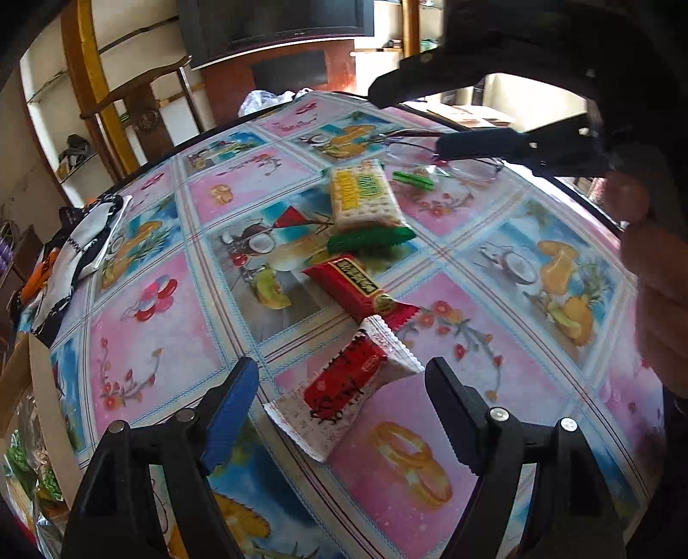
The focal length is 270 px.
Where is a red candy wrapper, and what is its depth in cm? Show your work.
Location: (340, 276)
Edges: (346, 310), (370, 278)
Apparent size = √((370 − 346)² + (310 − 278)²) = 40 px
True size ≈ 2.3 cm
Distance from the camera = focal length × true size ÷ apparent size = 270 × 2.3 ÷ 40 = 15.5 cm
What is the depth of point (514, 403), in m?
0.113
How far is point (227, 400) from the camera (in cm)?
8.1
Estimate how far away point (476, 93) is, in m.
1.801
